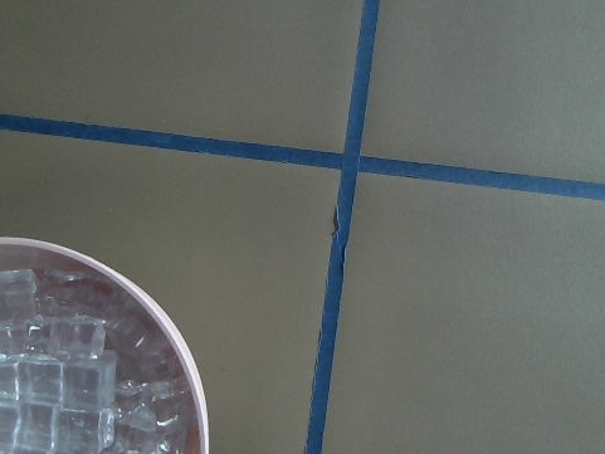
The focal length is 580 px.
Input: Quick one: depth of the spot at (135, 320), in centimetres?
Output: Approx. 32.1cm
Input: Quick one: depth of the spot at (276, 159), in centimetres?
Output: Approx. 37.2cm
Input: Quick one: depth of the spot at (521, 304), in centimetres?
Output: Approx. 36.3cm
